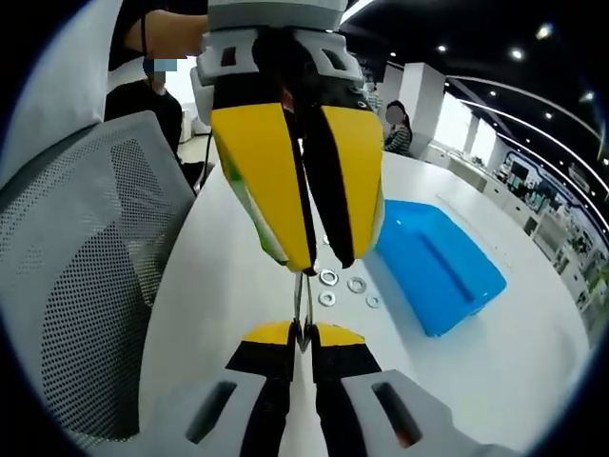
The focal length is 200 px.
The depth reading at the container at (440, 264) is 230 millimeters.
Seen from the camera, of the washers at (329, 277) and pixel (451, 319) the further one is the washers at (329, 277).
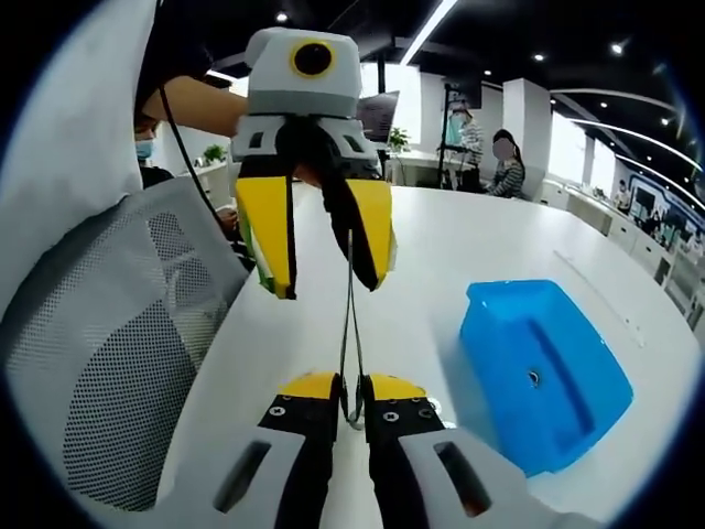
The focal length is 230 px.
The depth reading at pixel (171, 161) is 2968 millimeters.
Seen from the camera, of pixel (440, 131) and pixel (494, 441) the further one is pixel (440, 131).
